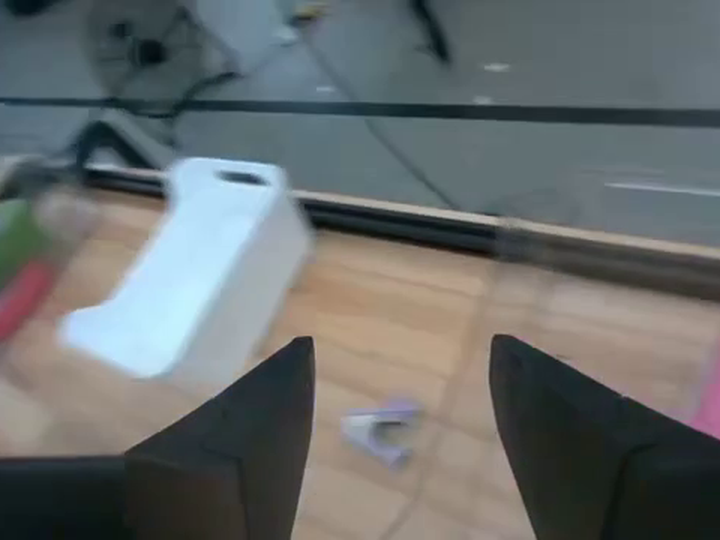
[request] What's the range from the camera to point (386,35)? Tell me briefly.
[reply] That's 83.9 inches.
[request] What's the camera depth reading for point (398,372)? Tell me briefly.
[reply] About 14.1 inches from the camera.
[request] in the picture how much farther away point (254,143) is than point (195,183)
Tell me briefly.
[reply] The gap is 62.4 inches.
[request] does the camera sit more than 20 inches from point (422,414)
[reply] nope
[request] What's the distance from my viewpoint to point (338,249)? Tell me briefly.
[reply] That's 17.4 inches.
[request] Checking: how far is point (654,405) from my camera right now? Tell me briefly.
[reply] The depth is 11.3 inches.
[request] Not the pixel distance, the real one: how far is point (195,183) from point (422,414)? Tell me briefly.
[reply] Best guess: 12.0 inches.
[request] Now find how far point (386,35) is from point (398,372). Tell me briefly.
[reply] Straight line: 82.3 inches.
